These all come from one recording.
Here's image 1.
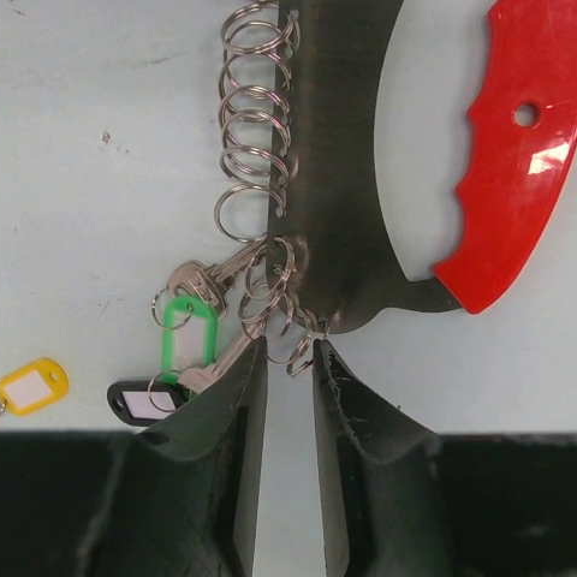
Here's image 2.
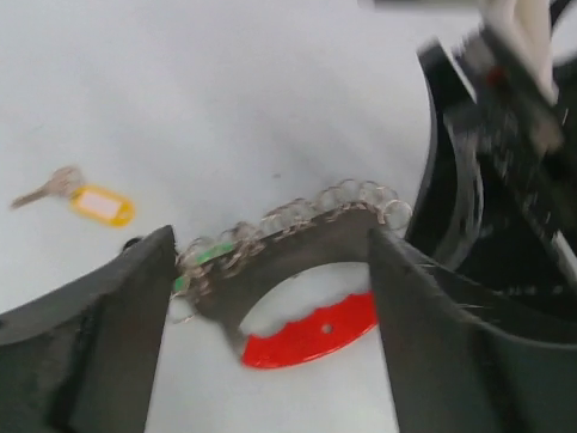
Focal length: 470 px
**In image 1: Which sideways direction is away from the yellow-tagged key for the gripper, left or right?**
Right.

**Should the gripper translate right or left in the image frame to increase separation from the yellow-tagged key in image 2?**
Right.

